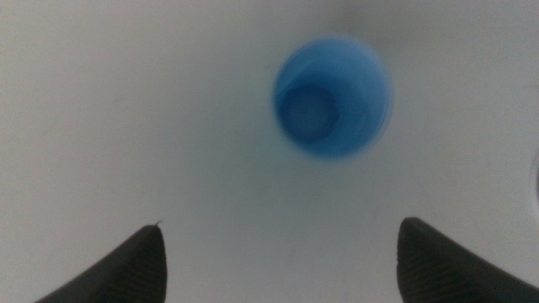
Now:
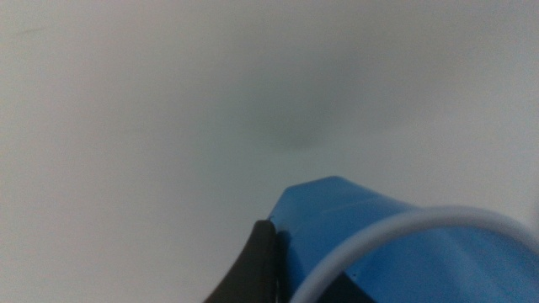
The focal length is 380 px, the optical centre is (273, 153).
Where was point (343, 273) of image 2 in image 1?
on the gripper
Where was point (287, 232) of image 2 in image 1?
on the gripper
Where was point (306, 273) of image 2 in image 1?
on the gripper
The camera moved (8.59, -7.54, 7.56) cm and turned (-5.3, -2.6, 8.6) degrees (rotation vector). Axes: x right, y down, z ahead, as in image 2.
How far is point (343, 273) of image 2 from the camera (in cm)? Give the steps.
In image 1: it moves with the camera, so can't triangulate
Estimated depth ≈ 8.5 cm
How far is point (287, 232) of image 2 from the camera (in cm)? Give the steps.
In image 1: it moves with the camera, so can't triangulate
Estimated depth ≈ 10.7 cm
